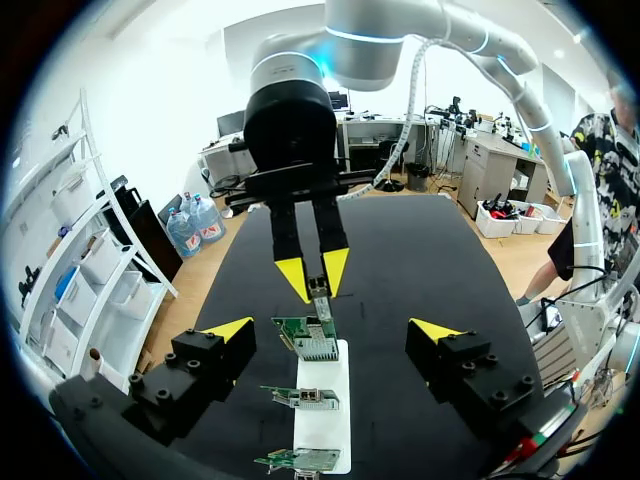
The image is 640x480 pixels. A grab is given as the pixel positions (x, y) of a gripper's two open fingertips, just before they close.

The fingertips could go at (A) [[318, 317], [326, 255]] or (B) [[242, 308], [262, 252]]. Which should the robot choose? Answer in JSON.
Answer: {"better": "A", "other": "misses"}

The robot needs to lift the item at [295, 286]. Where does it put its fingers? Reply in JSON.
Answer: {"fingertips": [[272, 291], [303, 266]]}

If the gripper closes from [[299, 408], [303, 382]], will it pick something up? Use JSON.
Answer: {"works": true}

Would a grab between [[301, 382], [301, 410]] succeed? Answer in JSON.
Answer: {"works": true}

